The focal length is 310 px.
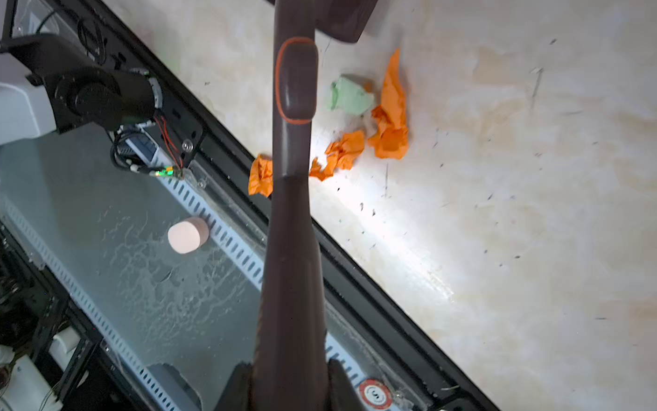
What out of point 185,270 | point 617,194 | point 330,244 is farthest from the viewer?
point 185,270

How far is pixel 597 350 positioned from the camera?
0.323m

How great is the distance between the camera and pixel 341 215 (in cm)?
36.2

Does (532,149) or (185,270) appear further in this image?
(185,270)

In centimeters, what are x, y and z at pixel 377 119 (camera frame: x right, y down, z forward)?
(4.5, -7.7, 30.7)

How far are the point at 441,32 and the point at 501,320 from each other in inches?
10.42

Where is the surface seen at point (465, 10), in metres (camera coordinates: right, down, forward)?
(0.114, -0.155, 0.280)

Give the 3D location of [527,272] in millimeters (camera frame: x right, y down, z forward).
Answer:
(182, 58, 322)

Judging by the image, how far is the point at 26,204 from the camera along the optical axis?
547 mm

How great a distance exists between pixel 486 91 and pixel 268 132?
0.220 m

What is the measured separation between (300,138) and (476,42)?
0.229 meters

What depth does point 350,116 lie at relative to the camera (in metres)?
0.330

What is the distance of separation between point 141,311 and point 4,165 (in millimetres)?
397

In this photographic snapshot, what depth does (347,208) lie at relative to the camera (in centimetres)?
35.8

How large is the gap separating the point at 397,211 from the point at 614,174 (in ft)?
0.555

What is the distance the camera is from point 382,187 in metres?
0.340

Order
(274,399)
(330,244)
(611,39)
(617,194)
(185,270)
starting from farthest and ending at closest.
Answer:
(185,270)
(330,244)
(617,194)
(611,39)
(274,399)

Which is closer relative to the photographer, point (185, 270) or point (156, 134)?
point (156, 134)

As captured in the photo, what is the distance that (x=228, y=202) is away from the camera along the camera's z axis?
0.399 meters

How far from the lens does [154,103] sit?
374 mm

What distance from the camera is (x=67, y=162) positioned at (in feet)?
1.577

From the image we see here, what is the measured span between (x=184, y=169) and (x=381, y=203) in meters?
0.258

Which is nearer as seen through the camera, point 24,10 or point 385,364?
point 385,364
